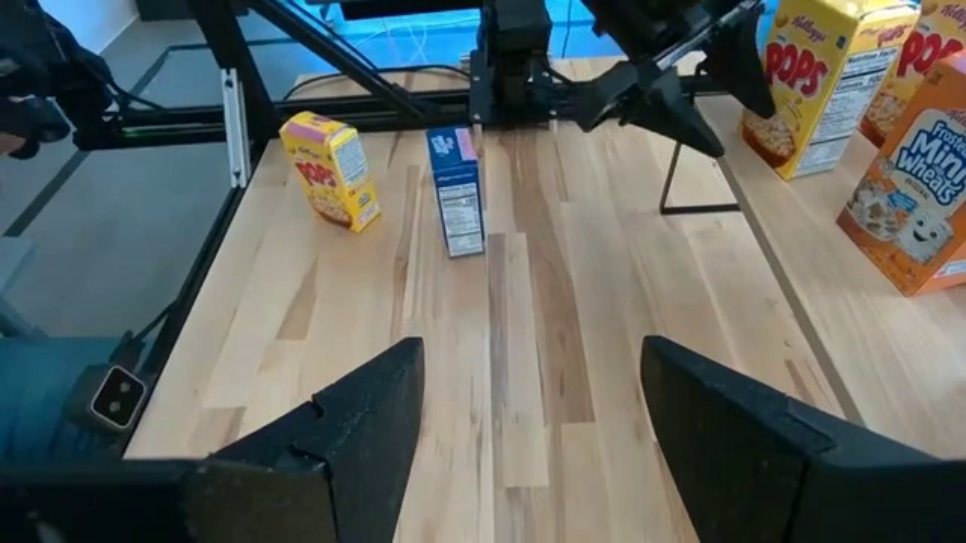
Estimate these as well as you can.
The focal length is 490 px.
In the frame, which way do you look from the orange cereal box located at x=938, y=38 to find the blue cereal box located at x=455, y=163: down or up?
down
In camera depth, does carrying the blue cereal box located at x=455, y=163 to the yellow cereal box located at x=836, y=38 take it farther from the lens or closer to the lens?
closer
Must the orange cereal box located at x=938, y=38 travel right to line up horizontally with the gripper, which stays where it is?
no
